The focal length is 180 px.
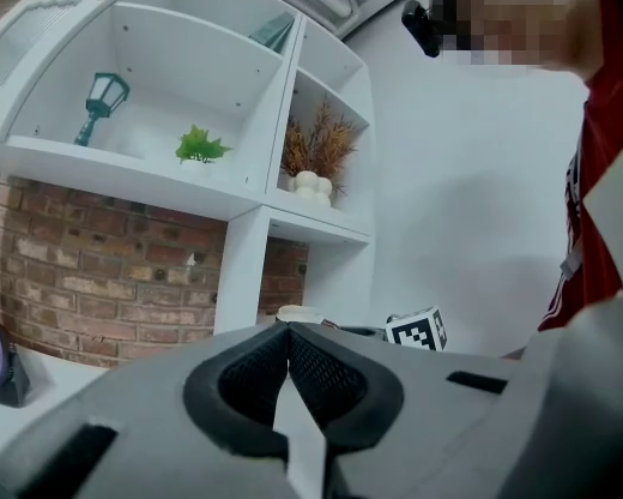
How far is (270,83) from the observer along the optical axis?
0.985 ft

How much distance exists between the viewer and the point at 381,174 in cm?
62.7

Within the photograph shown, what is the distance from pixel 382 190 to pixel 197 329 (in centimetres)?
76.8

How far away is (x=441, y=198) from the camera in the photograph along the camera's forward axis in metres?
0.470

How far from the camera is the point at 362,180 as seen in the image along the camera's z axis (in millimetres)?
459

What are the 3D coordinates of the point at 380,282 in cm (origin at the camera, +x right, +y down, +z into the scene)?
(22.8, 11.0, 59.0)

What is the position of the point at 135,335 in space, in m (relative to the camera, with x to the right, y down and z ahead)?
(-0.475, 0.255, 0.345)

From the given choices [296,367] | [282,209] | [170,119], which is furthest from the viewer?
[170,119]

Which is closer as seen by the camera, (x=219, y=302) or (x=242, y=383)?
(x=242, y=383)

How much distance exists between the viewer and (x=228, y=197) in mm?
234

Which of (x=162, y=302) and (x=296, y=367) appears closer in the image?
(x=296, y=367)

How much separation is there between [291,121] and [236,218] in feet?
0.835

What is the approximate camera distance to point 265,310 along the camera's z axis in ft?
2.000

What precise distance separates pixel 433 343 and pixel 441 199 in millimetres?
431

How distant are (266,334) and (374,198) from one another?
42.8 centimetres

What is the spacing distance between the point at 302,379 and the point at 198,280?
19.35 inches

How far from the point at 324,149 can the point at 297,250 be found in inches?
16.02

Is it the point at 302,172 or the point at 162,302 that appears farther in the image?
the point at 162,302

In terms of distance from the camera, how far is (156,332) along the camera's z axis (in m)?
0.383

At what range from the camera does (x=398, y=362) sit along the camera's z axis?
6.7cm

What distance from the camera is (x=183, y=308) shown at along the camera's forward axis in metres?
0.438

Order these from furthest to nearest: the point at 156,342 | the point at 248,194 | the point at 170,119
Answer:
the point at 156,342 > the point at 170,119 > the point at 248,194

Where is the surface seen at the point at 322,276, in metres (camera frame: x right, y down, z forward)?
(0.034, 0.079, 0.531)
